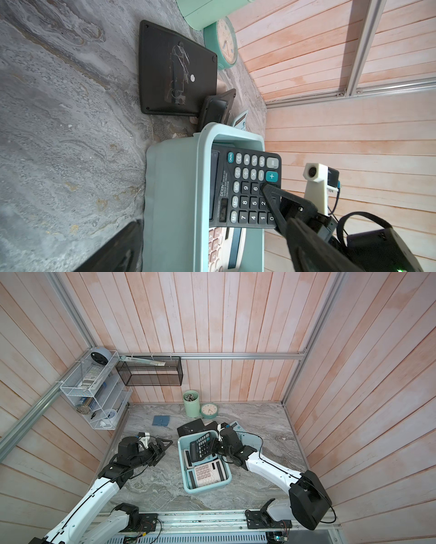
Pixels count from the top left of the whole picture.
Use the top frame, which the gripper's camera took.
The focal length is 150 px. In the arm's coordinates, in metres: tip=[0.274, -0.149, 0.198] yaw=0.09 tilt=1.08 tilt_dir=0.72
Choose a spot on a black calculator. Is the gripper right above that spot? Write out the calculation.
Black calculator: pixel (247, 188)
Spot straight below the gripper: (95, 187)
Gap right in the image: about 0.140 m
Gap up in the image: about -0.010 m
Image right, in the arm's axes = (cos(yaw), sin(yaw)) = (cos(0.09), sin(0.09)) = (0.996, 0.090)
Image up, in the arm's axes = (-sin(yaw), cos(yaw)) = (-0.090, 0.996)
Move = gap right * image right + gap up * image up = 0.140 * (0.996, 0.090) + (-0.010) * (-0.090, 0.996) = (0.140, 0.003) m
New position = tip + move = (0.274, -0.149) + (0.140, 0.003) = (0.414, -0.146) m
Distance to move = sqrt(0.140^2 + 0.003^2) = 0.140 m
Lined up (within 0.02 m)? 0.140 >= 0.02, so no
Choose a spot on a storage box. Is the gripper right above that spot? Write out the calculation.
Storage box: pixel (174, 200)
Spot straight below the gripper: (95, 187)
Gap right in the image: about 0.053 m
Gap up in the image: about -0.014 m
Image right, in the arm's axes = (cos(yaw), sin(yaw)) = (cos(0.09), sin(0.09)) = (0.996, 0.090)
Image up, in the arm's axes = (-sin(yaw), cos(yaw)) = (-0.090, 0.996)
Move = gap right * image right + gap up * image up = 0.053 * (0.996, 0.090) + (-0.014) * (-0.090, 0.996) = (0.054, -0.009) m
New position = tip + move = (0.274, -0.149) + (0.054, -0.009) = (0.328, -0.158) m
Distance to move = sqrt(0.054^2 + (-0.009)^2) = 0.055 m
Lined up (within 0.02 m)? 0.055 >= 0.02, so no
